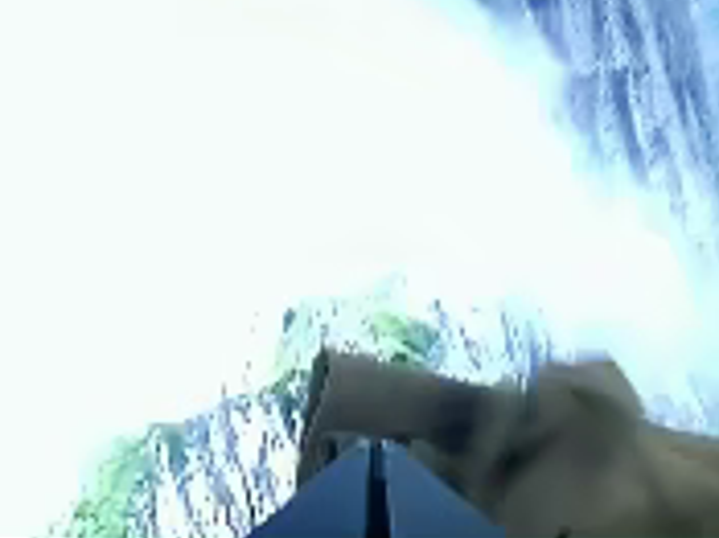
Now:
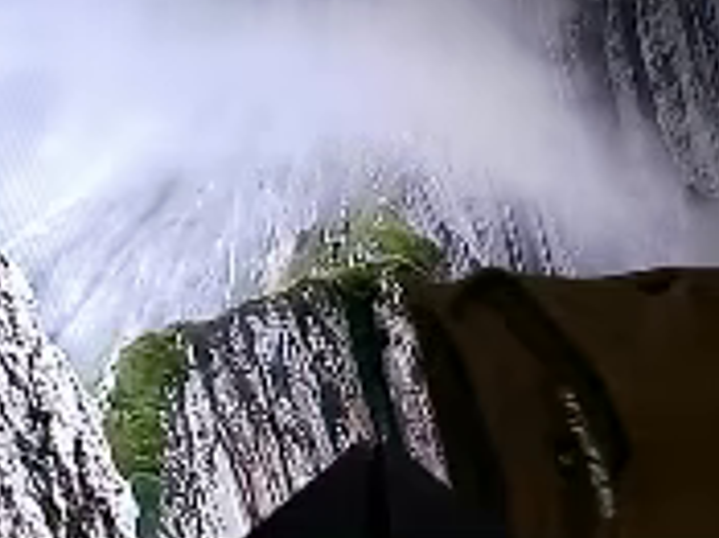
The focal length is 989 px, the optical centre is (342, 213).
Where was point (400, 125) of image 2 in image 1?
[385, 203]
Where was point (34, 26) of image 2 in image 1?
[33, 115]
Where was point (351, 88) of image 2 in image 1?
[337, 168]
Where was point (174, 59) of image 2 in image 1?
[166, 144]
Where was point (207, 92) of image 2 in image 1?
[197, 175]
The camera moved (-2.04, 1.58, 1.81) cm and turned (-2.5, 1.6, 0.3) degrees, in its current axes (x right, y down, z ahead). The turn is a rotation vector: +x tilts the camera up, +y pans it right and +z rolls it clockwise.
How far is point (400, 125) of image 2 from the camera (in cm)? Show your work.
Match in image 1: (385, 203)
Lens distortion: small
Corrected for the turn = (385, 203) rotated by (2.5, -1.6, -0.3) degrees = (357, 160)
Parallax in x = 357 - 400 = -43 px
Pixels from centre = 357 - 342 = 15 px
Depth = (focal length · move right - pixels from centre · move ahead) / parallax = (989 · (-2.04) - 15 · 1.81) / (-43) = (-2017.56 - 27.15) / (-43) = -2044.71 / (-43) = 47.6 cm
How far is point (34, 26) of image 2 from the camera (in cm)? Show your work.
Match in image 1: (33, 115)
Lens distortion: small
Corrected for the turn = (33, 115) rotated by (2.5, -1.6, -0.3) degrees = (0, 72)
Parallax in y = 72 - 26 = 46 px
Pixels from centre = 72 - 213 = -141 px
Depth = (focal length · move down - pixels from centre · move ahead) / parallax = (989 · 1.58 - (-141) · 1.81) / 46 = (1562.62 - (-255.21)) / 46 = 1817.83 / 46 = 39.5 cm
